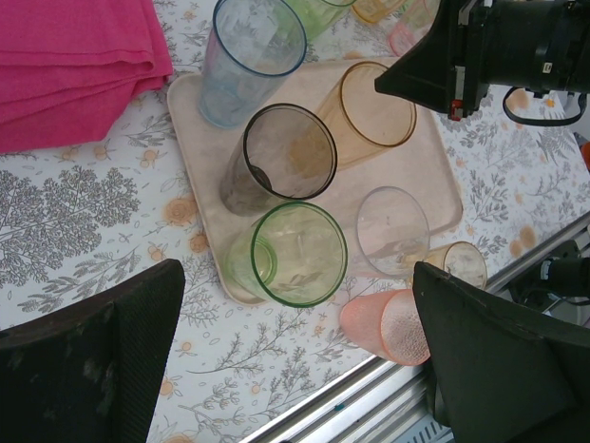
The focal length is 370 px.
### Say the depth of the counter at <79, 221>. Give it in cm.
Its depth is about 35.7 centimeters.

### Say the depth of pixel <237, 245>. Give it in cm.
Its depth is about 33.7 centimeters.

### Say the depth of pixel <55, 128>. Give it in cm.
Its depth is about 34.6 centimeters.

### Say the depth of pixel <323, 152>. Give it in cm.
Its depth is about 33.1 centimeters.

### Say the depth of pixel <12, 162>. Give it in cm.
Its depth is about 34.3 centimeters.

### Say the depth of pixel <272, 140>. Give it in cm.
Its depth is about 36.7 centimeters.

